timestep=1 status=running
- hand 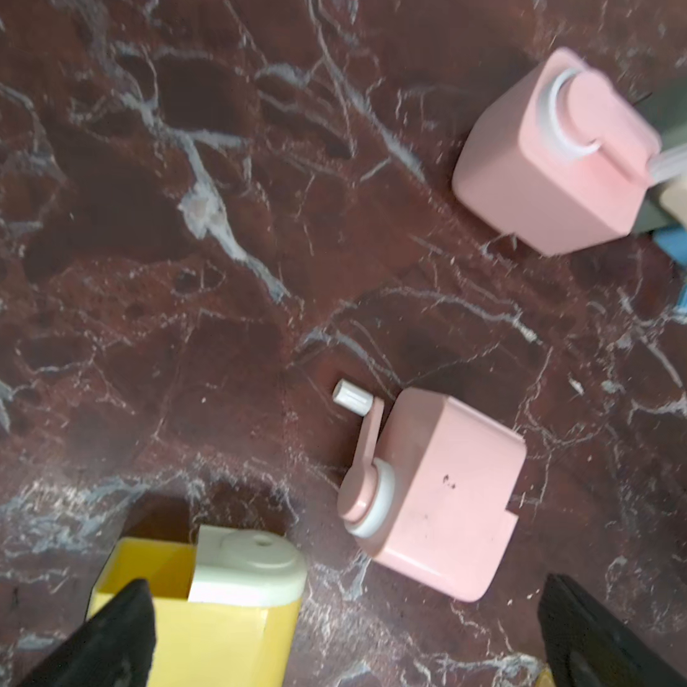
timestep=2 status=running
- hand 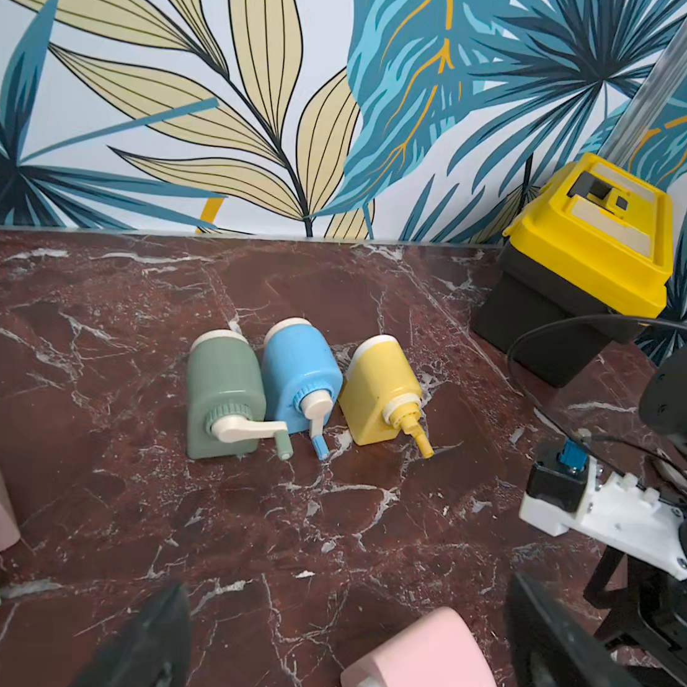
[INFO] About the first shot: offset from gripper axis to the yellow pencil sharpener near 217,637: Left: 5.2 cm, down: 8.0 cm.
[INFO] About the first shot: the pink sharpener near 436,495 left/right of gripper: Right.
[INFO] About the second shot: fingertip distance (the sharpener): 17.9 cm.
